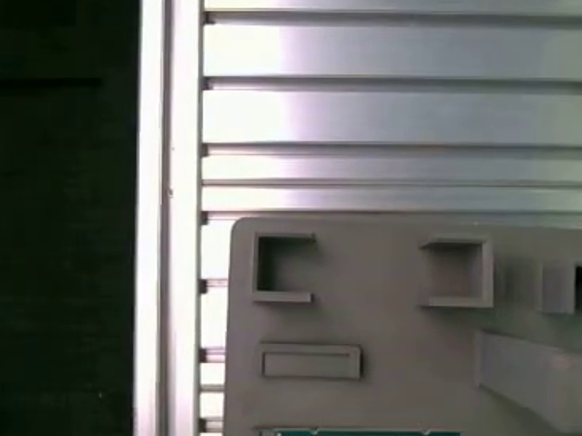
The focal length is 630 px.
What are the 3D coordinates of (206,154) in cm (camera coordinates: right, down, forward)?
(-4.9, -3.7, 37.9)

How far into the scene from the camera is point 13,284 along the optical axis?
3.951ft

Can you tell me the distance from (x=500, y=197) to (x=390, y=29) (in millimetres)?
119

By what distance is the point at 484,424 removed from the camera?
0.345 meters

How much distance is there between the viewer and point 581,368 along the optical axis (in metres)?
0.213

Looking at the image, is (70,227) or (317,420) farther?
(70,227)

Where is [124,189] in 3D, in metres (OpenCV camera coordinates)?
(-0.314, -0.053, 1.217)

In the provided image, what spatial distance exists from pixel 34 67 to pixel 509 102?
1.095 m

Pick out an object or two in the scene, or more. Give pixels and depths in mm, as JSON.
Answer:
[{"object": "grey fixture plate", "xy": [379, 319], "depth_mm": 354}]

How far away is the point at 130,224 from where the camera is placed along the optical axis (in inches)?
47.57

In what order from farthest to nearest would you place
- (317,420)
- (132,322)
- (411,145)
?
1. (132,322)
2. (411,145)
3. (317,420)

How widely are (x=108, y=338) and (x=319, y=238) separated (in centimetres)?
91.8

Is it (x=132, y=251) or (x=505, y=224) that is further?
(x=132, y=251)

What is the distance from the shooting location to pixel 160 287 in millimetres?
369

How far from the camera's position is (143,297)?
0.366 metres

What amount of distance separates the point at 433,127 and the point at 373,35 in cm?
6.6

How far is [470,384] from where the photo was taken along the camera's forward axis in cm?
34.8

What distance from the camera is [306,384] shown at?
0.350 m
